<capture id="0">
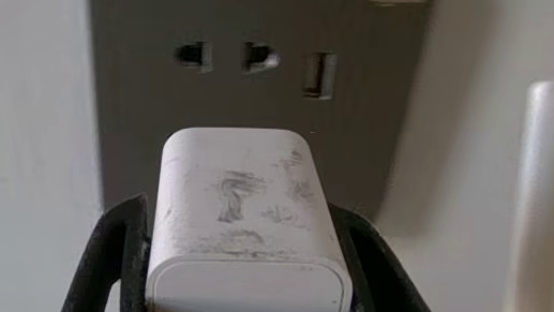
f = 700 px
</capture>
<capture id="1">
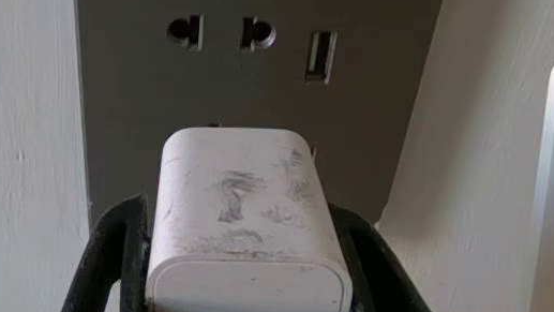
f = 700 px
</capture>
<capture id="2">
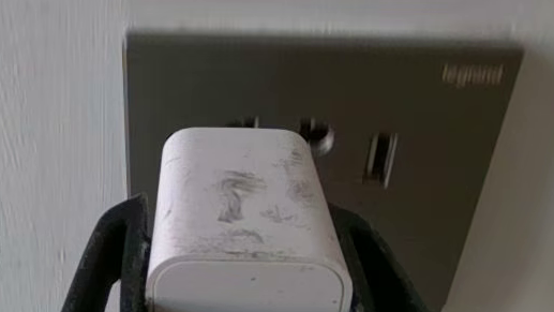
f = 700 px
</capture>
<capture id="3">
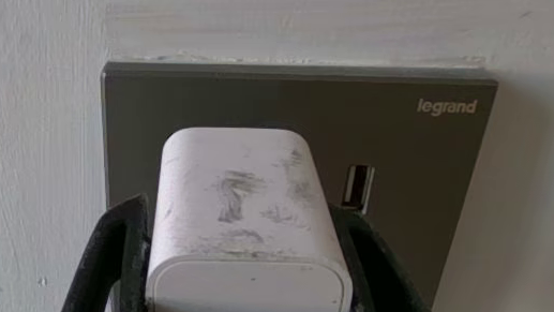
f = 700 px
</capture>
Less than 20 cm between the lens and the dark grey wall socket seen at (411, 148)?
yes
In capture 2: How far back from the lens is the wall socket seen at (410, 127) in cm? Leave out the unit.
17.2
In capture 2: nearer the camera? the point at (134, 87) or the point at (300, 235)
point at (300, 235)
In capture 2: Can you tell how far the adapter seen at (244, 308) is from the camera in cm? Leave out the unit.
9.6
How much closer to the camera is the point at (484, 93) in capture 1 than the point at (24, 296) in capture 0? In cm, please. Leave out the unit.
3.6
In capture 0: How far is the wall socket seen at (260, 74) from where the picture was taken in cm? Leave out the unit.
19.4
